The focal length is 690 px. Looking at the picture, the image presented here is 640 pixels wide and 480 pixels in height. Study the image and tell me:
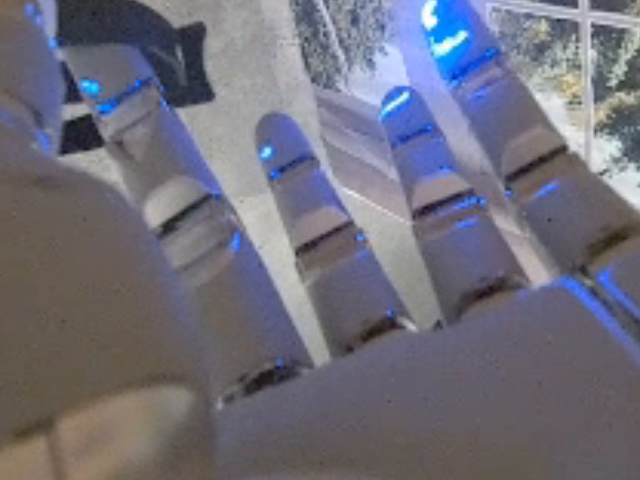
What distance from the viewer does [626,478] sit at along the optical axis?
0.186 ft

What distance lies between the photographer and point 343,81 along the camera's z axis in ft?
3.24

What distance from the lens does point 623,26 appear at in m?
0.61

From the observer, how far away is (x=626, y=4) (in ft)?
1.94

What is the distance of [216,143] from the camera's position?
1028 millimetres

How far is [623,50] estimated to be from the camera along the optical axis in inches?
24.40

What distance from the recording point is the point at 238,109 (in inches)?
40.66

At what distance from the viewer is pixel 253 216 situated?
1.14 metres

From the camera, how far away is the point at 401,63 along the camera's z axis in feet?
2.83
